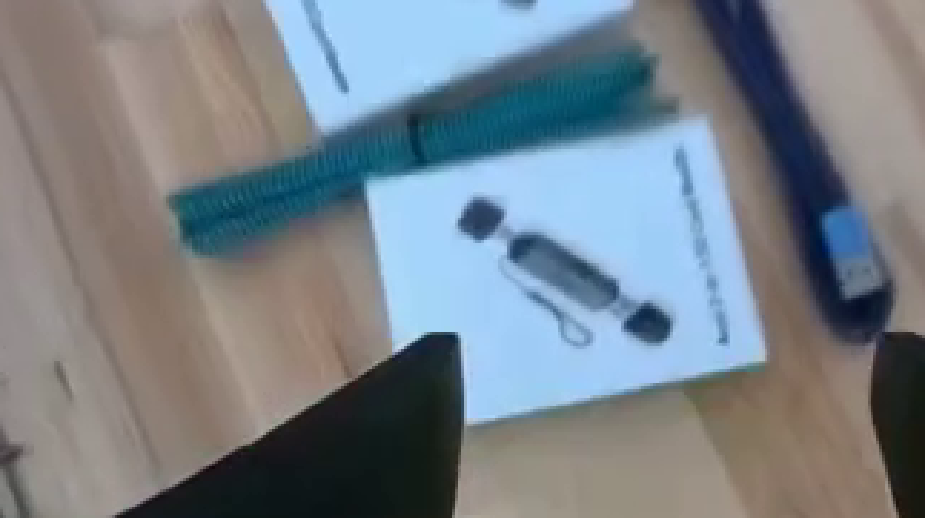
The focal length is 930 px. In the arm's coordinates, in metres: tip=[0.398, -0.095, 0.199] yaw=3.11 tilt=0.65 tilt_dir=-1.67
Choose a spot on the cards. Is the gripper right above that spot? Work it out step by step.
Cards: pixel (562, 267)
Spot straight below the gripper: (598, 458)
Offset right in the image ~ -0.012 m
Offset up in the image ~ 0.059 m
Image right, in the arm's axes = (cos(yaw), sin(yaw)) = (cos(3.11), sin(3.11)) = (-1.000, 0.032)
Image up, in the arm's axes = (-sin(yaw), cos(yaw)) = (-0.032, -1.000)
Move = offset right * image right + offset up * image up = -0.012 * (-1.000, 0.032) + 0.059 * (-0.032, -1.000) = (0.010, -0.059) m
Target = tip + move = (0.398, -0.095) + (0.010, -0.059) = (0.408, -0.154) m
Length of the move = sqrt(0.010**2 + (-0.059)**2) = 0.060 m
Lined up (within 0.02 m)? 0.060 >= 0.02, so no
